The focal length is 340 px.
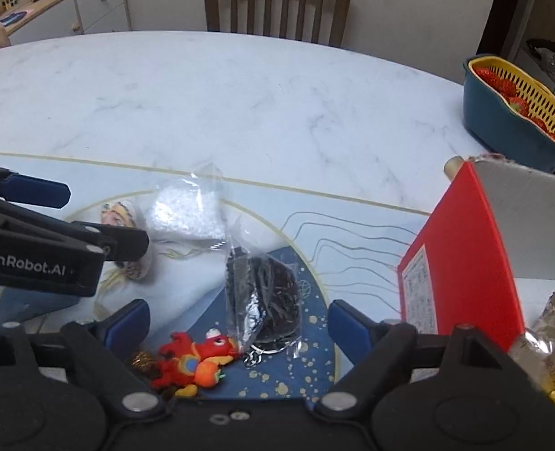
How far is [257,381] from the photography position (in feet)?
0.61

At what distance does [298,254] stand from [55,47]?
0.55 meters

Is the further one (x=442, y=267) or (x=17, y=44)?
(x=17, y=44)

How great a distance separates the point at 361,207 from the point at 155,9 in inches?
45.15

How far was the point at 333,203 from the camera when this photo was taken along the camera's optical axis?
0.889 feet

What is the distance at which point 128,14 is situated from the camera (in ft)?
3.21

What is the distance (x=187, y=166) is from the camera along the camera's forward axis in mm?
281

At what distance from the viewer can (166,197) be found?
24.3 centimetres

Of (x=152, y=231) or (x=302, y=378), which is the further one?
(x=152, y=231)

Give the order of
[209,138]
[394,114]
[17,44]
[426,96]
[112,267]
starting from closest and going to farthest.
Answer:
1. [112,267]
2. [209,138]
3. [394,114]
4. [426,96]
5. [17,44]

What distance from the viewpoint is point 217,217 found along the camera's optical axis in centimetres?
23.2

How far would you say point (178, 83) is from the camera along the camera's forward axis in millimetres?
360

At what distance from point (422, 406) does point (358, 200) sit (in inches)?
9.13

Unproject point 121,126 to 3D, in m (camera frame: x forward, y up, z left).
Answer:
(0.309, 0.102, 0.158)

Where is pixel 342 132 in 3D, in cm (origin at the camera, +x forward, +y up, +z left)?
(32.7, 9.2, -6.7)

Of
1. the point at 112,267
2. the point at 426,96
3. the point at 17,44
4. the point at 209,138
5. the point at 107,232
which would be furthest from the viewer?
the point at 17,44

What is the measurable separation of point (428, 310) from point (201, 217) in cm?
15.9

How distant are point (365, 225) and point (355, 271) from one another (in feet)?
0.14

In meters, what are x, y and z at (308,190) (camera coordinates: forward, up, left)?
(0.277, 0.029, -0.026)

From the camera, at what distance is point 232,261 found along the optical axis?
0.19 metres

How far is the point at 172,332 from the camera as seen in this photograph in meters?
0.20

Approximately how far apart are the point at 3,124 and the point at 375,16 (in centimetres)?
109.7

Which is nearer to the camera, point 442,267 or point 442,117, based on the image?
point 442,267
